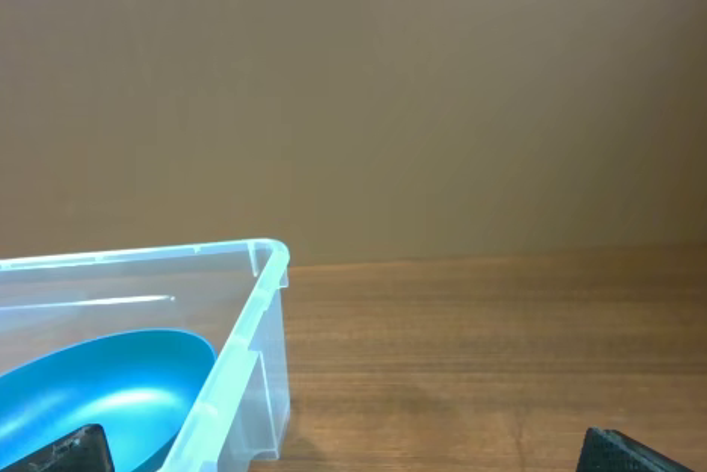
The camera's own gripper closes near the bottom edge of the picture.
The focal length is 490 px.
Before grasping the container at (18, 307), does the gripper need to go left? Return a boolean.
true

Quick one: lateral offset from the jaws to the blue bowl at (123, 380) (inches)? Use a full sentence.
Measured left/right from the fingertips, the blue bowl at (123, 380) sits 7.2 in left.

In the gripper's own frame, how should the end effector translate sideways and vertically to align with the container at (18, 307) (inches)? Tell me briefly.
The gripper should go 11.0 in left and 4.8 in down.

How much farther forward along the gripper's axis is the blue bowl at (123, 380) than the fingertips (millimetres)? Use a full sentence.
Only counting the approach direction, the blue bowl at (123, 380) is forward of the fingertip plane by 233 mm.

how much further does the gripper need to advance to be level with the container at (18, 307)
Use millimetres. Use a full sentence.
Measured along the approach axis, the fingertips are short of the container at (18, 307) by 275 mm.

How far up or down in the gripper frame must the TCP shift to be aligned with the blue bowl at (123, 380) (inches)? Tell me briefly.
Go 6.4 in down.

